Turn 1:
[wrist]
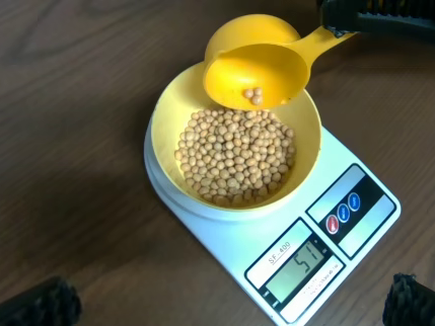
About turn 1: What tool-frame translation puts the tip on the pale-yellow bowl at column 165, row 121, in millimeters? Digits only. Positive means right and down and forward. (-52, -5, +173)
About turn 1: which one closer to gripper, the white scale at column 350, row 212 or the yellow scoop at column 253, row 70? yellow scoop
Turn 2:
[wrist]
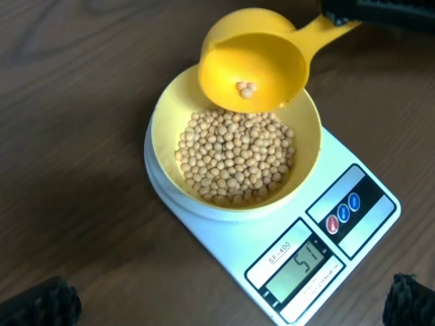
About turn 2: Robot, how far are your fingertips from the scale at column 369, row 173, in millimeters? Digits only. 242
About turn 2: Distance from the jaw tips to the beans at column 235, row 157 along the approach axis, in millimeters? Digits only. 182
